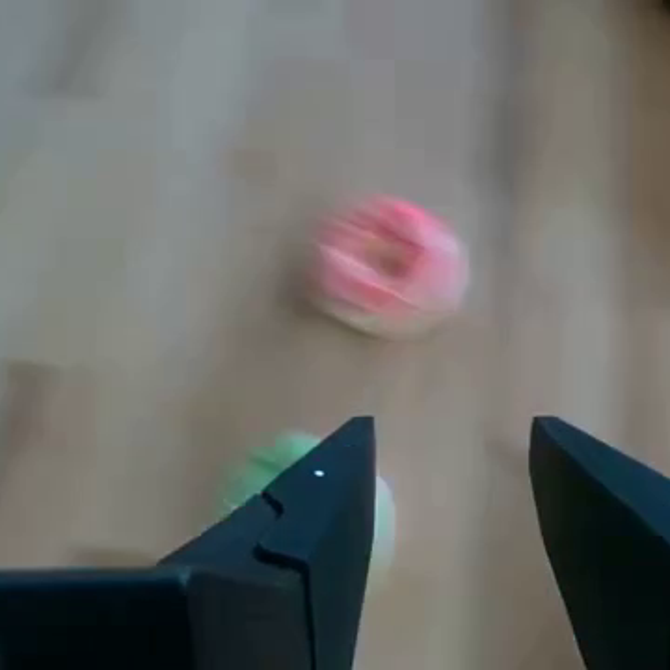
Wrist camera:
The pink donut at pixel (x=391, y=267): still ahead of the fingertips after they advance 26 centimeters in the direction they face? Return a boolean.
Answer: False
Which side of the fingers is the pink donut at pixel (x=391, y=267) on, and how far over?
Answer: Left: 1.6 centimeters.
